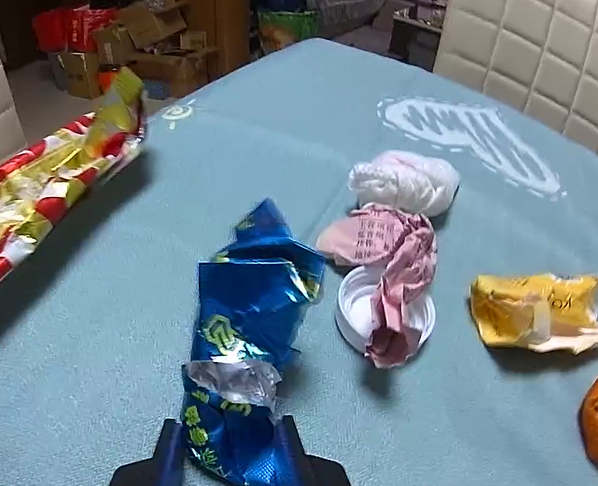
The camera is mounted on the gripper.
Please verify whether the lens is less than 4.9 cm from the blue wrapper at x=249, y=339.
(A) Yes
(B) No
B
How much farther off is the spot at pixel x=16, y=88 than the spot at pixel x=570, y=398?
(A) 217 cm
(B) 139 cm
A
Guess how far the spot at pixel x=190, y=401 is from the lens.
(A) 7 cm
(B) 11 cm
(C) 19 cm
B
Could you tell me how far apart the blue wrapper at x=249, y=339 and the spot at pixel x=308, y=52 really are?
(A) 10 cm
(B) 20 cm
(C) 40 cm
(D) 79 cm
C
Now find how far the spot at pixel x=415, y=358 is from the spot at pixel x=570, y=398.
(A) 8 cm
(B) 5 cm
A
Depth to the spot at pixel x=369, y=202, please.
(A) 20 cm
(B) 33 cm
A
